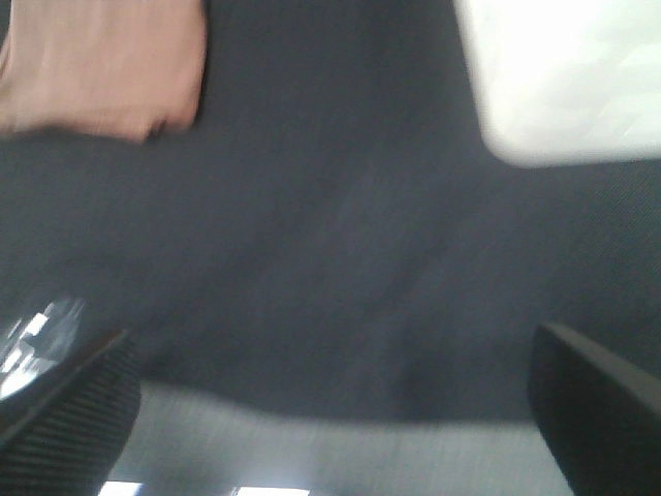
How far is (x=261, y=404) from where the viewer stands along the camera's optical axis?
0.335m

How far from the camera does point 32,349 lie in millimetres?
363

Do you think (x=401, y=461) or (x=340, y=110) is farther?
(x=340, y=110)

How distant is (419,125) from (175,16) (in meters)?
0.225

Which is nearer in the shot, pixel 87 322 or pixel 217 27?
pixel 87 322

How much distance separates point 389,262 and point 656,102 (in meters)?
0.182

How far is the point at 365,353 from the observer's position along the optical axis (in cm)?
33.7

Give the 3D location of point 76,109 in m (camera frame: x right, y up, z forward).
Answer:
(-0.197, 0.094, 0.406)

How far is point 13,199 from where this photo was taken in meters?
0.400

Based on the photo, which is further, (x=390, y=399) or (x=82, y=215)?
(x=82, y=215)

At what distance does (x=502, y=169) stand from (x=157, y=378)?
276 mm

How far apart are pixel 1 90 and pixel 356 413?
369mm

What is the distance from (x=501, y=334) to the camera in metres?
0.331

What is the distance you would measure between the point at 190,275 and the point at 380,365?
146 mm

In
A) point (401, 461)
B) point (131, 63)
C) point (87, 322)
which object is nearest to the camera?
point (401, 461)

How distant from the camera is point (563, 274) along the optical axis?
0.339 meters

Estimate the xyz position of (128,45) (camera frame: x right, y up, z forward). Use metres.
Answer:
(-0.165, 0.150, 0.425)

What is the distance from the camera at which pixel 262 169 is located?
0.386m

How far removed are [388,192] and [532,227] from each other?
0.327ft

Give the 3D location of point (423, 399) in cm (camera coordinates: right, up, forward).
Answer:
(5.8, -10.6, 32.5)

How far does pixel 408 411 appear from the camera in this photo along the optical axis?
1.063 feet

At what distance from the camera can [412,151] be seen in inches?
14.88

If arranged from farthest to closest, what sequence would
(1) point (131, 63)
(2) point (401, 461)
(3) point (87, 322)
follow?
(1) point (131, 63) → (3) point (87, 322) → (2) point (401, 461)
